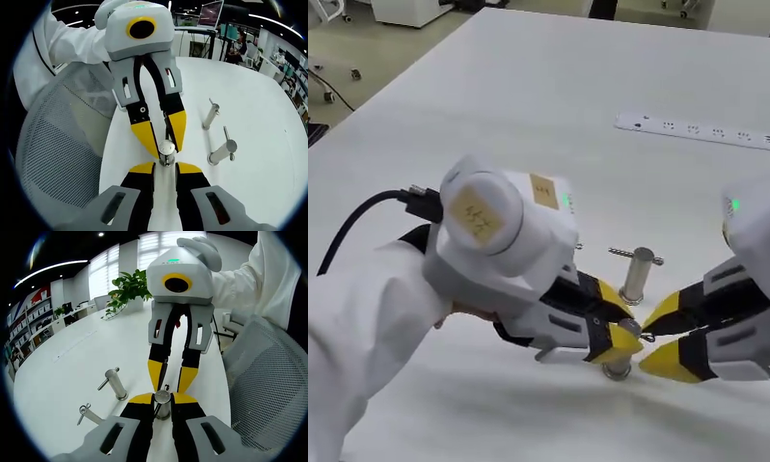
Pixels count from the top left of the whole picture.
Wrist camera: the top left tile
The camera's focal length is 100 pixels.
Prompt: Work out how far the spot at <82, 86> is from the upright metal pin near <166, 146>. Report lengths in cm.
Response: 25

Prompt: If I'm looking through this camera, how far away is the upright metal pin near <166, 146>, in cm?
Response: 11

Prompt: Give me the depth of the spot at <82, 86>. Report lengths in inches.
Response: 8

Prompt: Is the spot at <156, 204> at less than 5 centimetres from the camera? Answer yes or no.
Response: No

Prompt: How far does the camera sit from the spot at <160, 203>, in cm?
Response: 12

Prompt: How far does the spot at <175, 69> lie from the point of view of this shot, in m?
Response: 0.11

